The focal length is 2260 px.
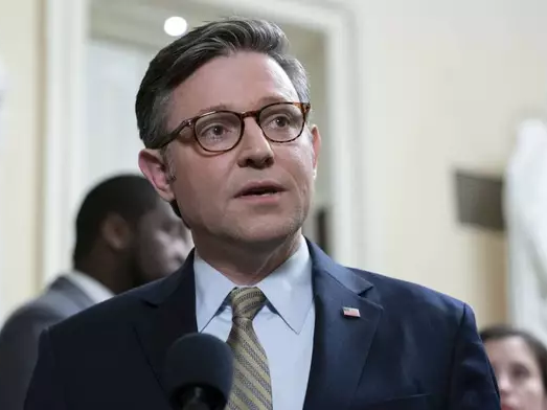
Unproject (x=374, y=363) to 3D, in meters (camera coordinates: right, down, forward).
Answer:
(0.13, 0.20, 2.88)

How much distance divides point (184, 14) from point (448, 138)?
5.48ft

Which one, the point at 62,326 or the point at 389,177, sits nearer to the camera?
the point at 62,326

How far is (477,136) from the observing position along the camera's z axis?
1047 centimetres

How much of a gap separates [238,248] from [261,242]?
7 centimetres

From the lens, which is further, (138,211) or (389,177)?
(389,177)

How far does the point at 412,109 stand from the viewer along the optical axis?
400 inches

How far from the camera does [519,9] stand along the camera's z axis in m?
11.1

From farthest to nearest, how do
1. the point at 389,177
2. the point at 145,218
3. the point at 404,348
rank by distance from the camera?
the point at 389,177, the point at 145,218, the point at 404,348

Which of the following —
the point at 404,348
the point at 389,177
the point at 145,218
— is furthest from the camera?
the point at 389,177

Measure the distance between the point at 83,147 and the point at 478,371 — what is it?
18.1 feet

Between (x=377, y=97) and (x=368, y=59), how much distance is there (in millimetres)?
175

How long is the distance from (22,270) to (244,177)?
499 cm

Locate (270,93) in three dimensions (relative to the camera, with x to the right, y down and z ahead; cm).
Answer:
(0, -15, 302)

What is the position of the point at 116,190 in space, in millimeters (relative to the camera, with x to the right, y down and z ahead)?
(-399, -36, 5757)

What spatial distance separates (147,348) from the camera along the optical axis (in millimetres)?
2965

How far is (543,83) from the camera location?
36.2ft

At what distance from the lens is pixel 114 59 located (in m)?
9.18

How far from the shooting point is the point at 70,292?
533 cm

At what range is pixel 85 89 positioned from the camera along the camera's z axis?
27.7ft

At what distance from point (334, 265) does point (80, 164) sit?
5.06 m

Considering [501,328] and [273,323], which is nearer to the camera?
[273,323]

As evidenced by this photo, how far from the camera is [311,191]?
9.89 ft
